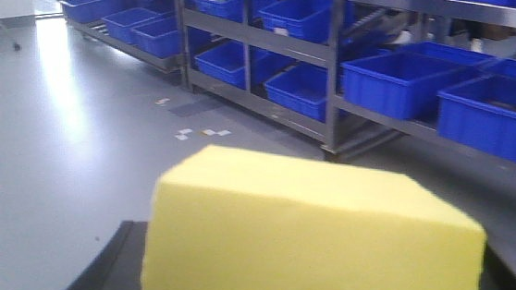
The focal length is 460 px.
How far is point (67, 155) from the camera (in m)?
2.311
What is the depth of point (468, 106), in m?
1.576
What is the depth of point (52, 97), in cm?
302.5
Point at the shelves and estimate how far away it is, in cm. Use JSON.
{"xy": [462, 10], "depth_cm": 159.1}
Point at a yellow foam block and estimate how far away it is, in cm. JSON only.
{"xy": [305, 242], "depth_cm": 8.0}
